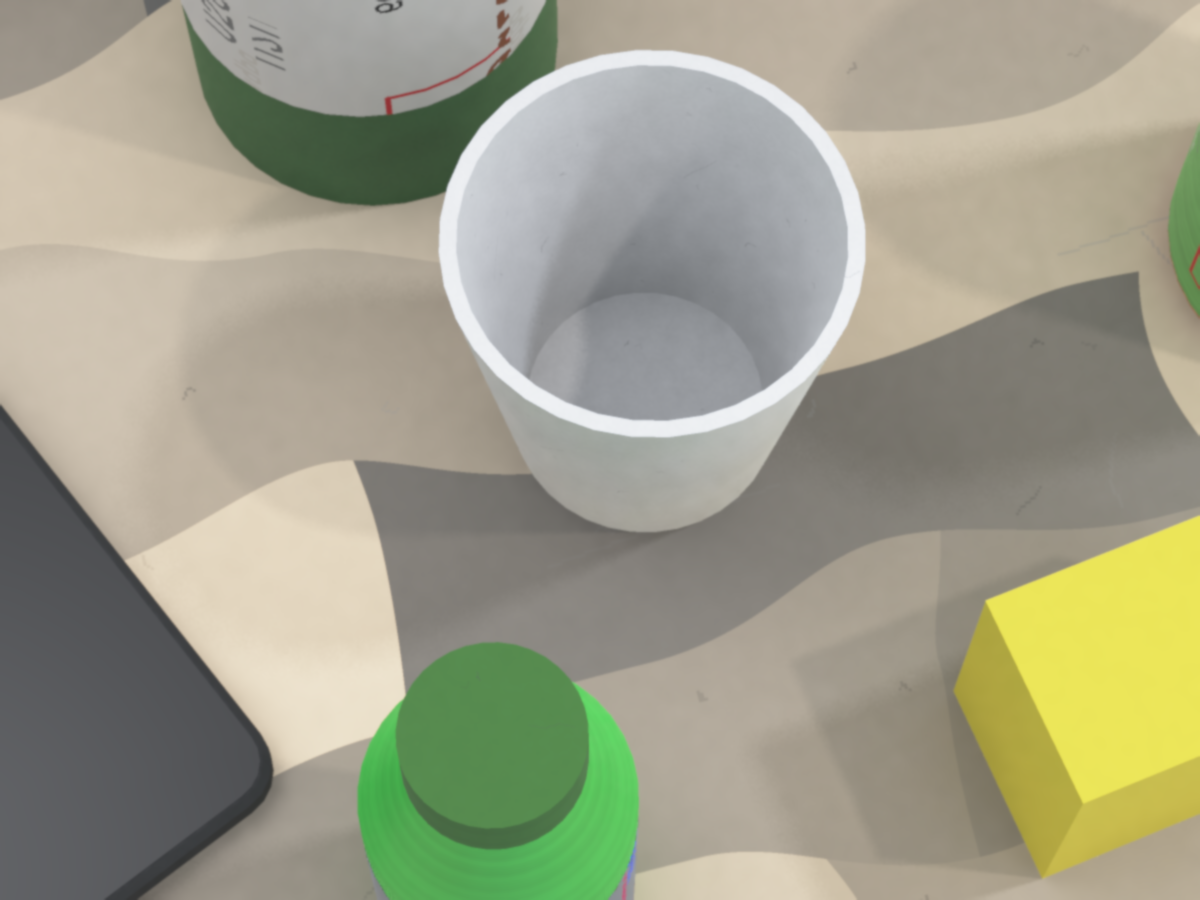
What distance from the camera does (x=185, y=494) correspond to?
0.641 meters

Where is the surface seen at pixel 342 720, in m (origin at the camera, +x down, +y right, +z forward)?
(0.052, -0.050, 0.624)

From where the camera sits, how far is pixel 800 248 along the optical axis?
1.985ft

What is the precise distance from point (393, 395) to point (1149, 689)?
6.61 inches

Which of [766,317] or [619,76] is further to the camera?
[766,317]

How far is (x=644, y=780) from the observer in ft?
2.035

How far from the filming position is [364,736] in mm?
623

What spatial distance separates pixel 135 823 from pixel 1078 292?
0.713ft

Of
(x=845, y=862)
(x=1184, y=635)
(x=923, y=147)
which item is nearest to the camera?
(x=1184, y=635)

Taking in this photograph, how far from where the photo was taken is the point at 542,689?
503 millimetres

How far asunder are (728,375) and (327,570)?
0.292 feet

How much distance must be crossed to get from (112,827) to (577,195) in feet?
0.487

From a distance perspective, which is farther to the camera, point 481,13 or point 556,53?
point 556,53

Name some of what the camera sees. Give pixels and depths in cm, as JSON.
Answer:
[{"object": "bottle", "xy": [499, 786], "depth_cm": 49.7}]

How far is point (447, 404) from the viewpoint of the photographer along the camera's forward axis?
0.648 metres

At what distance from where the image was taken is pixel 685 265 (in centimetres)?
64.2

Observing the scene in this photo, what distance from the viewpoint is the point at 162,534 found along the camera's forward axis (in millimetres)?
638

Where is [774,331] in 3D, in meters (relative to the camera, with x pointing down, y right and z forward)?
(-0.023, 0.034, 0.631)
